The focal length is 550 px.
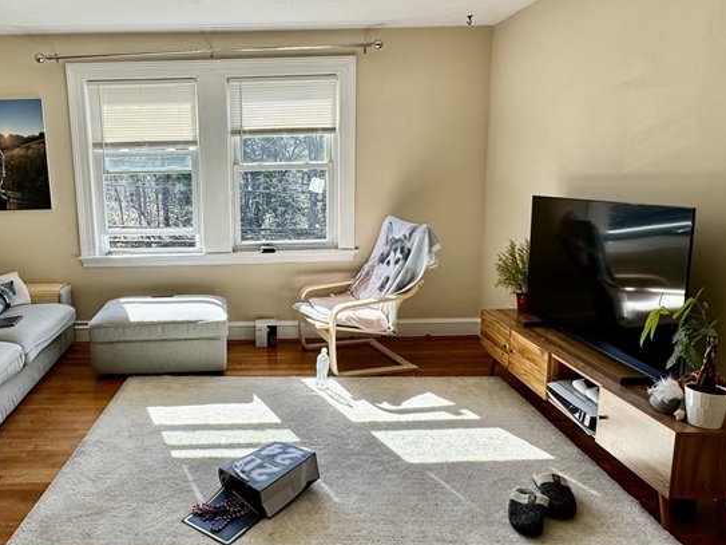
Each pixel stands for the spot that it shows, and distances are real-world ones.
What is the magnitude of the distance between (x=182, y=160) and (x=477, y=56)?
7.89 feet

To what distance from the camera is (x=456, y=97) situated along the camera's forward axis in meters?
4.49

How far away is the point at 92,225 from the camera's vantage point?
4056 mm

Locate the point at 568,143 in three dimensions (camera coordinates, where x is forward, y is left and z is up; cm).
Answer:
(358, -115, 76)

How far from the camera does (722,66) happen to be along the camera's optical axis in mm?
2514

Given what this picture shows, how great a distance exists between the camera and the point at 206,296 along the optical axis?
13.6ft

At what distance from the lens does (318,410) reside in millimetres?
3181

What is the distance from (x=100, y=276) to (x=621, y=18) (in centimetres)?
377

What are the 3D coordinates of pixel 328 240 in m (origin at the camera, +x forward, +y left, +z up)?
(4.55, 0.34, 0.26)

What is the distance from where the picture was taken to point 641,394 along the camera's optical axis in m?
2.49

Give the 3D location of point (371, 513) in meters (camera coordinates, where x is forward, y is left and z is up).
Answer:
(2.25, 0.00, -0.96)

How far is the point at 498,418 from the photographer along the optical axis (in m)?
3.21

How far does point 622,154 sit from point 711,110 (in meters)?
0.57

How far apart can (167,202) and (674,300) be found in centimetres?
335

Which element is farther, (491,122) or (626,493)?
(491,122)

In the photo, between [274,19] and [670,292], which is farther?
[274,19]

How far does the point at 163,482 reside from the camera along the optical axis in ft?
7.60

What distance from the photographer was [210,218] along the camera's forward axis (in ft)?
14.0

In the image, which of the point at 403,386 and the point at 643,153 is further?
the point at 403,386

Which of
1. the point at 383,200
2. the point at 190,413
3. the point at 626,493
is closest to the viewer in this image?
the point at 626,493

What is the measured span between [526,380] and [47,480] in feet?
8.30

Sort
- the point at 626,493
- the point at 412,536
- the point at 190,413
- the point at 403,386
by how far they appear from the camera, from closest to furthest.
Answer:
1. the point at 412,536
2. the point at 626,493
3. the point at 190,413
4. the point at 403,386

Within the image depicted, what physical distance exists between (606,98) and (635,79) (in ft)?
0.75
